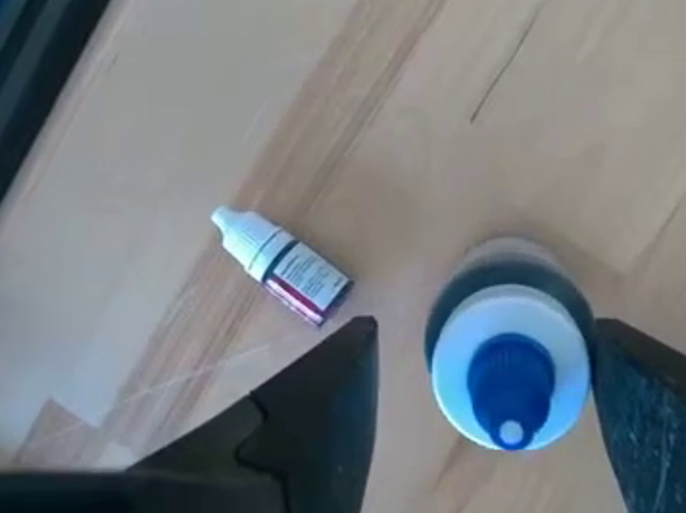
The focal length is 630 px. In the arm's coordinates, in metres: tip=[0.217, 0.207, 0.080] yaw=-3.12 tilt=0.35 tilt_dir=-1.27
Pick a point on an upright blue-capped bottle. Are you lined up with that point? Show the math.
Upright blue-capped bottle: pixel (508, 367)
Spot straight below the gripper: (484, 362)
Offset right in the picture ~ 0.003 m
Offset up in the picture ~ 0.002 m
Picture right, in the arm's axes = (cos(yaw), sin(yaw)) = (cos(-3.12), sin(-3.12)) = (-1.000, -0.022)
Picture up, in the arm's axes = (-sin(yaw), cos(yaw)) = (0.022, -1.000)
Move = offset right * picture right + offset up * picture up = 0.003 * (-1.000, -0.022) + 0.002 * (0.022, -1.000) = (-0.003, -0.002) m
Target = tip + move = (0.217, 0.207) + (-0.003, -0.002) = (0.214, 0.205) m
Distance to move = sqrt((-0.003)**2 + (-0.002)**2) = 0.004 m
Lined up (within 0.02 m)? 0.004 < 0.02, so yes
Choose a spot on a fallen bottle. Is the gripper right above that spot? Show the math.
Fallen bottle: pixel (279, 268)
Spot straight below the gripper: (484, 362)
Offset right in the picture ~ -0.061 m
Offset up in the picture ~ 0.012 m
Picture right, in the arm's axes = (cos(yaw), sin(yaw)) = (cos(-3.12), sin(-3.12)) = (-1.000, -0.022)
Picture up, in the arm's axes = (-sin(yaw), cos(yaw)) = (0.022, -1.000)
Move = offset right * picture right + offset up * picture up = -0.061 * (-1.000, -0.022) + 0.012 * (0.022, -1.000) = (0.061, -0.011) m
Target = tip + move = (0.217, 0.207) + (0.061, -0.011) = (0.278, 0.196) m
Distance to move = sqrt(0.061**2 + (-0.011)**2) = 0.062 m
Lined up (within 0.02 m)? 0.062 >= 0.02, so no
